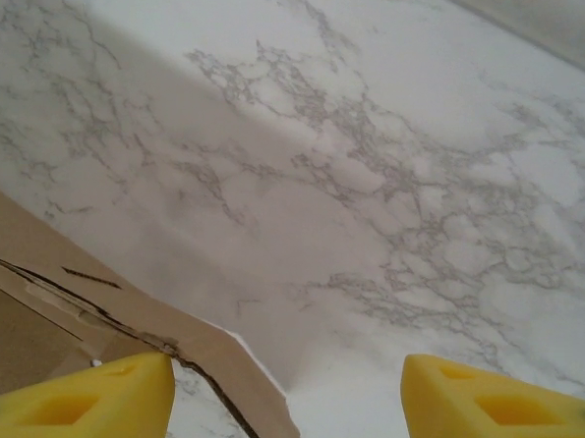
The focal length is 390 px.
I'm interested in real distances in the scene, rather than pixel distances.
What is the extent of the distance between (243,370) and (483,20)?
33.9cm

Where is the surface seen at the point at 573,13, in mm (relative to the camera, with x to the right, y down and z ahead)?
(226, -166, 314)

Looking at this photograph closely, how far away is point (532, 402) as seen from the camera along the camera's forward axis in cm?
6.8

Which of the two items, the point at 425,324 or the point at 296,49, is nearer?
the point at 425,324

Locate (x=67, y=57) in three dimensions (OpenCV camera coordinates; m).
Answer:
(-0.168, -0.121, 0.284)

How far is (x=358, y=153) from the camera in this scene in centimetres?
28.4

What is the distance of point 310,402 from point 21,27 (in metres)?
0.34

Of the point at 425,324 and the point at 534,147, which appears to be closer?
the point at 425,324

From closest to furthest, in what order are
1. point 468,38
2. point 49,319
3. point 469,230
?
1. point 49,319
2. point 469,230
3. point 468,38

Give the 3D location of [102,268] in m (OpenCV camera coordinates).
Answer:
(-0.121, 0.032, 0.244)

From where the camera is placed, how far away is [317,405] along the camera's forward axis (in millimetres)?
233

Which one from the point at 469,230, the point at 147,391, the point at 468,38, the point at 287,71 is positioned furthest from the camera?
the point at 468,38

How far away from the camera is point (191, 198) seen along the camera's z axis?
262mm

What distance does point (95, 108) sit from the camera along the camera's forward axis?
0.28 metres

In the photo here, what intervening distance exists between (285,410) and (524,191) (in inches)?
9.05

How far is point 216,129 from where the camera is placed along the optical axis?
0.915ft

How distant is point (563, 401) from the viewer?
0.07m

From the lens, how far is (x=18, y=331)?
0.23m

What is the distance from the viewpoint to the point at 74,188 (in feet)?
0.84

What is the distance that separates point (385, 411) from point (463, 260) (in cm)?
11.3

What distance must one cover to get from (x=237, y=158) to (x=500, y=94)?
216mm

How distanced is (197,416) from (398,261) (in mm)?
160

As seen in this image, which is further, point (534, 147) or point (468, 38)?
point (468, 38)
